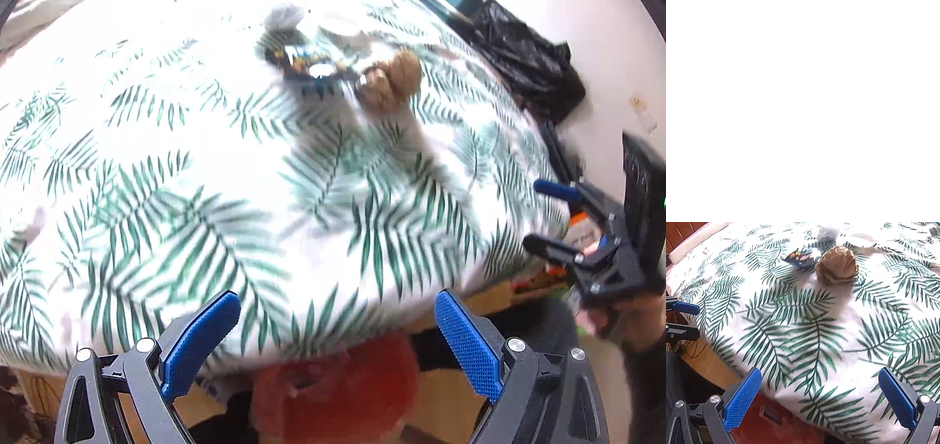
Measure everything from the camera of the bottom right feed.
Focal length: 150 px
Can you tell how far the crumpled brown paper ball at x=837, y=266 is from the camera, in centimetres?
~20.4 centimetres
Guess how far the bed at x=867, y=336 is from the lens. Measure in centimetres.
~18.7 centimetres
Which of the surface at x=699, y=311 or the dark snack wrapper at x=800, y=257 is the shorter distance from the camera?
The surface at x=699, y=311
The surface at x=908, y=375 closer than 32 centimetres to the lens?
Yes
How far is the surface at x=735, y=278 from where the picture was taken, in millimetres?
~325 millimetres
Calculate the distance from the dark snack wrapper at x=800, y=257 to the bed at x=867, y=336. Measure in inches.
~7.9 inches
